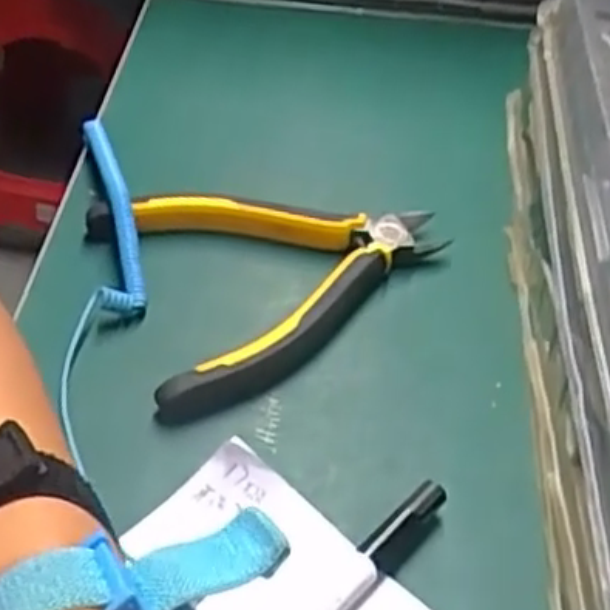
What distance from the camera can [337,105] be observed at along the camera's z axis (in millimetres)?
652

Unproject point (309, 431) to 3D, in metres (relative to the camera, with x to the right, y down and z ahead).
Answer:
(0.002, 0.047, 0.367)

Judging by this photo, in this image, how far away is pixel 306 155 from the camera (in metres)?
0.699

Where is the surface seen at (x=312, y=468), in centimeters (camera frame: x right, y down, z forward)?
(0.3, 5.8, 35.6)

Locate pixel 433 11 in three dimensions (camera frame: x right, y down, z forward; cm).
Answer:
(7.7, -17.5, 58.9)

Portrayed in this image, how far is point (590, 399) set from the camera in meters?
0.340

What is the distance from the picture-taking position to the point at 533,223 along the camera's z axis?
445 millimetres

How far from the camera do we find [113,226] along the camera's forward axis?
1.353 feet

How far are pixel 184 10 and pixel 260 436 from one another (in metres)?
0.335

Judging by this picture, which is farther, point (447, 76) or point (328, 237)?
point (447, 76)

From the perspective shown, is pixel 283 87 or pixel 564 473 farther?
pixel 283 87

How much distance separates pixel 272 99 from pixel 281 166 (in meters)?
0.067

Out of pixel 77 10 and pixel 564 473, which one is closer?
pixel 564 473

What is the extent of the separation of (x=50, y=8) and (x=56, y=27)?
23 mm

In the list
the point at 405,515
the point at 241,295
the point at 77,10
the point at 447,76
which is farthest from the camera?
the point at 77,10

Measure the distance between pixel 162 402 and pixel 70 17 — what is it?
942mm

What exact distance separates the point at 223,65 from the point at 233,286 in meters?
0.262

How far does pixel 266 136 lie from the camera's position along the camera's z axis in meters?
0.689

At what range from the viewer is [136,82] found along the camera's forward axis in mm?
676

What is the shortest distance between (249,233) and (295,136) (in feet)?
0.863

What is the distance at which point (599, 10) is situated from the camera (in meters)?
0.474

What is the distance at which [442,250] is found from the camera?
435 mm

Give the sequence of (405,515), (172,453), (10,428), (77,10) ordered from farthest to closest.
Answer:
(77,10), (172,453), (405,515), (10,428)
